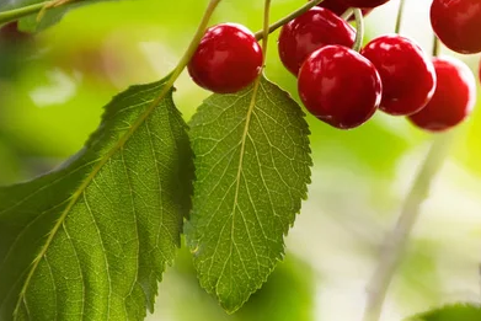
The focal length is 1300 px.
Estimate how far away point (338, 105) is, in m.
0.302
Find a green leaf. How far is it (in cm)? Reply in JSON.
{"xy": [245, 186], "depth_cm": 31.8}
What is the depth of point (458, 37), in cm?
31.3
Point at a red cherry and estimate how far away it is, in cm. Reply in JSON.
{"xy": [340, 86], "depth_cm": 29.9}
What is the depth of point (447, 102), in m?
0.352
